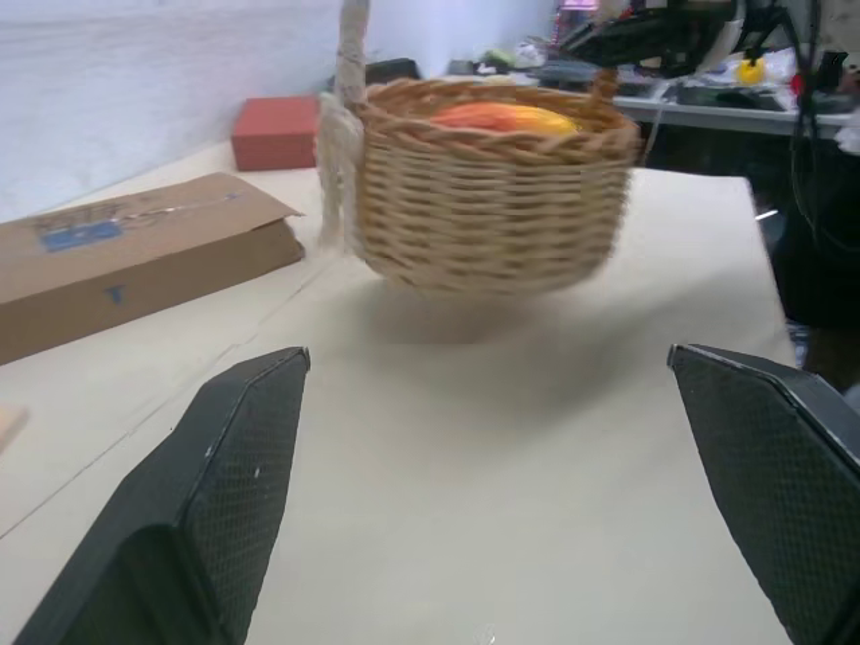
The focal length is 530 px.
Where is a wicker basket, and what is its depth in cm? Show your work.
Pixel: (461, 211)
Edges: (322, 124), (623, 210)
Apparent size = √((623 - 322)² + (210 - 124)²) = 313 px
True size ≈ 19.1 cm
Depth = focal length × true size / apparent size = 530 × 19.1 / 313 = 32.3 cm
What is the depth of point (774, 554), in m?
0.071
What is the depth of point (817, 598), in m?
0.063
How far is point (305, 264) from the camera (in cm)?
49.8
